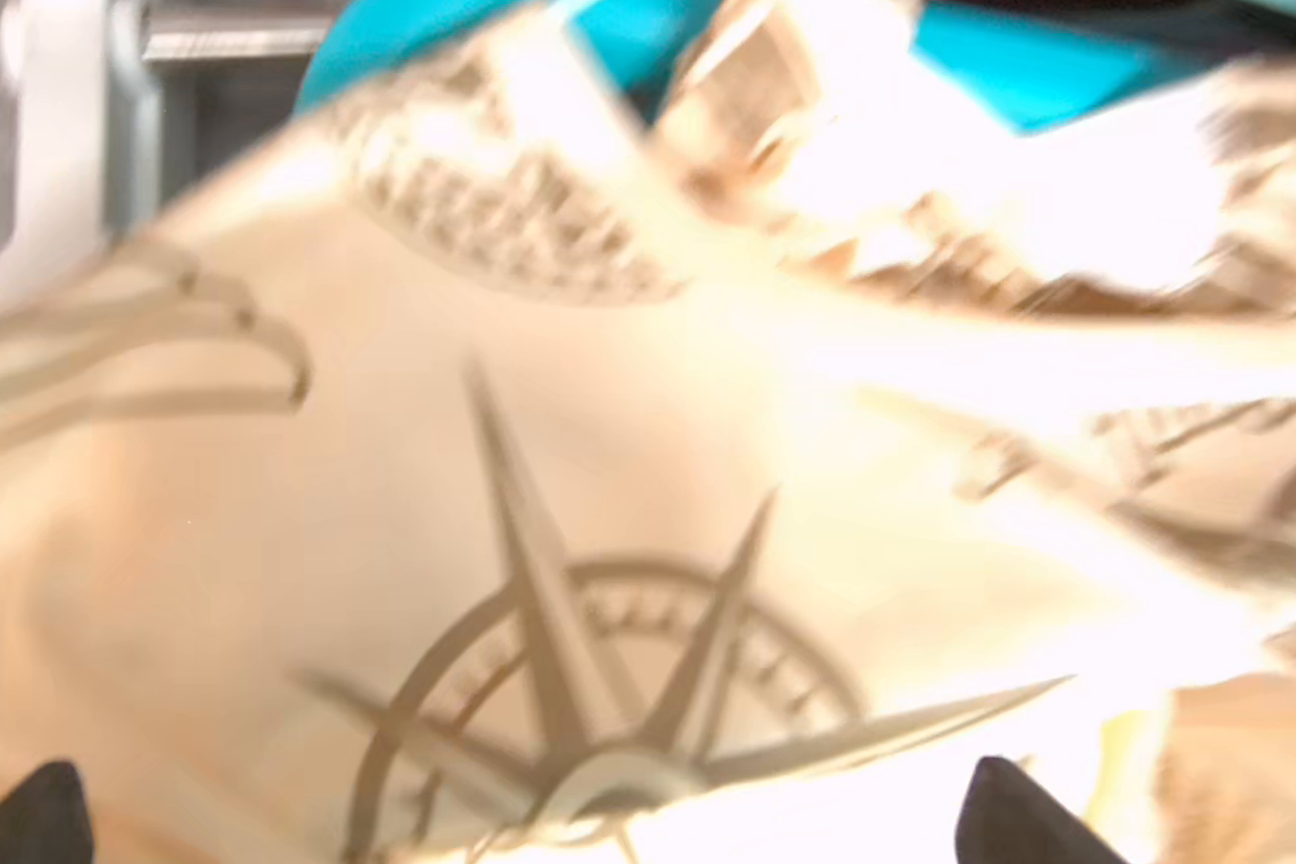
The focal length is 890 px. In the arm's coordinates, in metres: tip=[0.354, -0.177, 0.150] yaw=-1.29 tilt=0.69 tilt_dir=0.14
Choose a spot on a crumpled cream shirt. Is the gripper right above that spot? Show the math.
Crumpled cream shirt: pixel (392, 514)
Where the gripper would land: (514, 752)
Offset right in the picture ≈ -0.017 m
Offset up in the picture ≈ 0.028 m
Picture right, in the arm's axes = (cos(yaw), sin(yaw)) = (cos(-1.29), sin(-1.29)) = (0.277, -0.961)
Picture up, in the arm's axes = (-sin(yaw), cos(yaw)) = (0.961, 0.277)
Move = offset right × picture right + offset up × picture up = -0.017 × (0.277, -0.961) + 0.028 × (0.961, 0.277) = (0.022, 0.024) m
Target = tip + move = (0.354, -0.177) + (0.022, 0.024) = (0.376, -0.153) m
Distance to move = √(0.022² + 0.024²) = 0.033 m
Lined up (within 0.02 m)? 0.033 ≥ 0.02, so no
